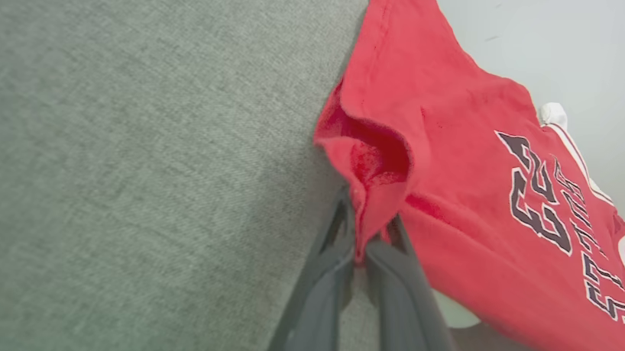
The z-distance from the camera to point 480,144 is 24.7 cm.
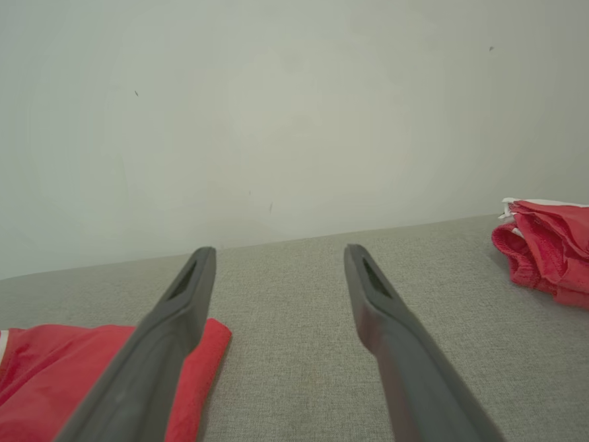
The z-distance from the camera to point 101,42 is 54.8 cm.
